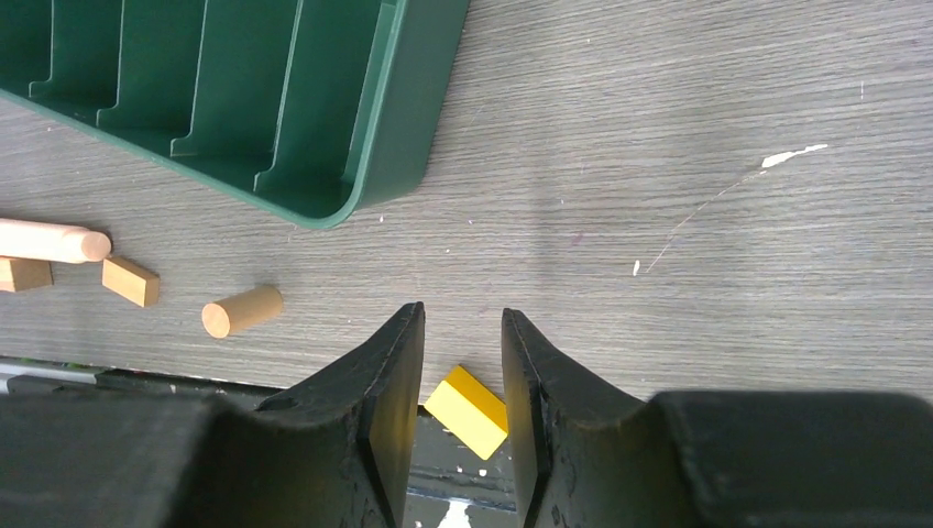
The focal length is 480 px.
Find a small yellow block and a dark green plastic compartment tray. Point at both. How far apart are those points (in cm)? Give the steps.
Small yellow block: at (464, 406), depth ≈ 28.7 cm
Dark green plastic compartment tray: at (215, 105), depth ≈ 27.1 cm
Gap in the image plane ≈ 22.8 cm
Depth gap = 28.7 - 27.1 = 1.6 cm
Distance = sqrt(gap in the image plane^2 + depth gap^2) = sqrt(22.8^2 + 1.6^2) = 22.9 cm
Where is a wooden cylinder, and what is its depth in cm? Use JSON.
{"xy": [248, 308], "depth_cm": 32.3}
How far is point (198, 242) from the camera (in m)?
0.37
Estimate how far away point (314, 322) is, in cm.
34.6
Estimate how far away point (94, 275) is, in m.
0.42
